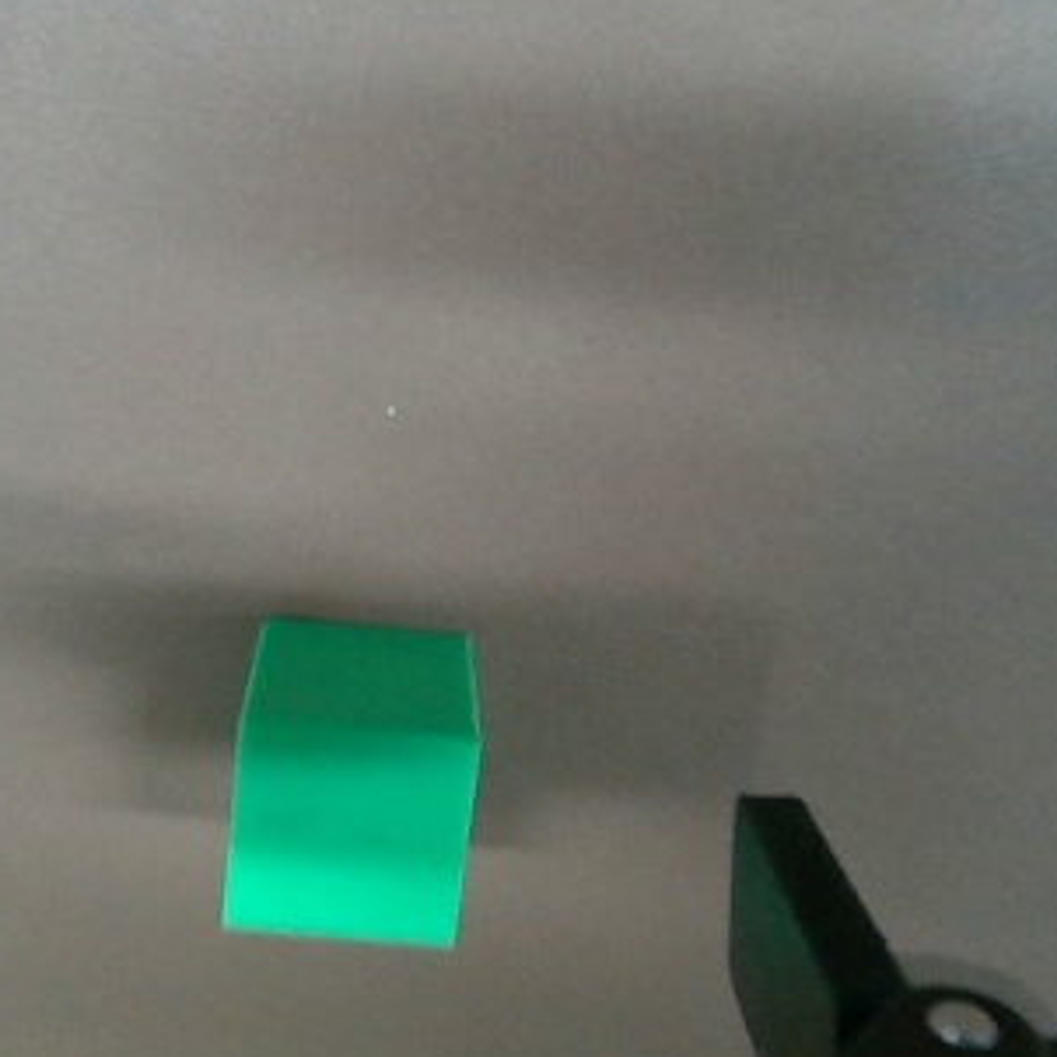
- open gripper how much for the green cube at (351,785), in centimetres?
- 3.2 centimetres
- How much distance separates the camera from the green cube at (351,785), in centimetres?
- 17.7 centimetres
